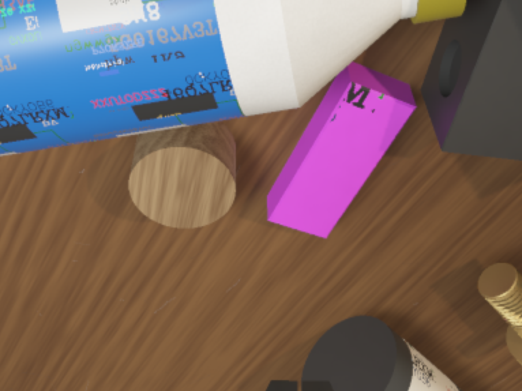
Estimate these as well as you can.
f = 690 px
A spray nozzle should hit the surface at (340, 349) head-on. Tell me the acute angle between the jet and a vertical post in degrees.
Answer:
90
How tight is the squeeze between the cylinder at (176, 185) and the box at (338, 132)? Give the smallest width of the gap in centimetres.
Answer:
2.0
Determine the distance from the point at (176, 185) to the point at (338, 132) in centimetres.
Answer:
6.4
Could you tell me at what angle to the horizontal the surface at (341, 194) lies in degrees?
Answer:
0
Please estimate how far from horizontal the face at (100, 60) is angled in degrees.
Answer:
9
